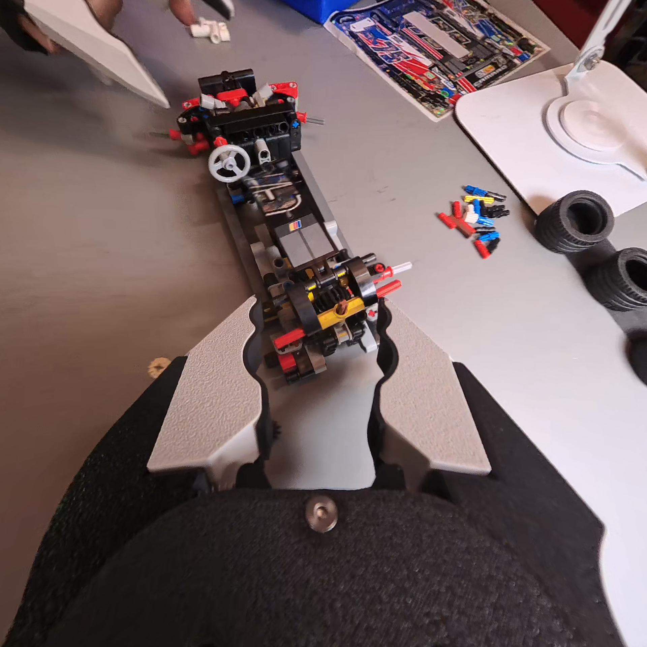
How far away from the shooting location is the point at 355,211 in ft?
0.697

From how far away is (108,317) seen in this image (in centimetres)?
17.0

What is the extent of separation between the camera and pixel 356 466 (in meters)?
0.157

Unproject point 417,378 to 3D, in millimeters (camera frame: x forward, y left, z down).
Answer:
(84, -29, 17)

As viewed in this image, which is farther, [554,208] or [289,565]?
[554,208]

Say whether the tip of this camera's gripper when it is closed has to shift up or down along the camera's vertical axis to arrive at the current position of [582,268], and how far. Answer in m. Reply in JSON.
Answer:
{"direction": "up", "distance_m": 0.029}

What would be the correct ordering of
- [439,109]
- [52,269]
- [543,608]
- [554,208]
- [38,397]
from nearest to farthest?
[543,608] → [38,397] → [52,269] → [554,208] → [439,109]

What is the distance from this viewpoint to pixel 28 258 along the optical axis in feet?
0.580

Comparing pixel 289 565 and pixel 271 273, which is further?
pixel 271 273

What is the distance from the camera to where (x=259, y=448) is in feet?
0.239

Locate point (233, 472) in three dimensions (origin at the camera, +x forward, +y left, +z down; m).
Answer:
(0.067, 0.022, 0.037)

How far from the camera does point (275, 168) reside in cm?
16.9

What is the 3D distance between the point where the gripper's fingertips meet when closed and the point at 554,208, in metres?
0.194

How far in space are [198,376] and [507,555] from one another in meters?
0.082

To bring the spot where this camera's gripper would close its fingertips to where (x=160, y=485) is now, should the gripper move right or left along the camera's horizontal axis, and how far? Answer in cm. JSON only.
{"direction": "left", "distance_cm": 3.4}

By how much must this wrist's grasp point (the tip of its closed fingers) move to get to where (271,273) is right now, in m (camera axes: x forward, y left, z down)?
(0.008, 0.031, -0.015)

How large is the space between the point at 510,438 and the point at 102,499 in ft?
0.301

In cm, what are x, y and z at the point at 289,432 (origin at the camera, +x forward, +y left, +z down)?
(15.9, 2.0, 6.4)

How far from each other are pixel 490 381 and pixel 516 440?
130 mm

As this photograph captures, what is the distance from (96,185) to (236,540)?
25.5 cm

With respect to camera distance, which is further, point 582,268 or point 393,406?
point 582,268

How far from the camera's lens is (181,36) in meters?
0.255

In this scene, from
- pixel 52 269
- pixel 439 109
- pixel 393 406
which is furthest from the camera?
pixel 439 109

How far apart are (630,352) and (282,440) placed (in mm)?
252

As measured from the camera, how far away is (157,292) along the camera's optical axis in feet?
0.584

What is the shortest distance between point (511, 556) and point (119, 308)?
8.29 inches

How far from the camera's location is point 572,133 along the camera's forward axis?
0.811ft
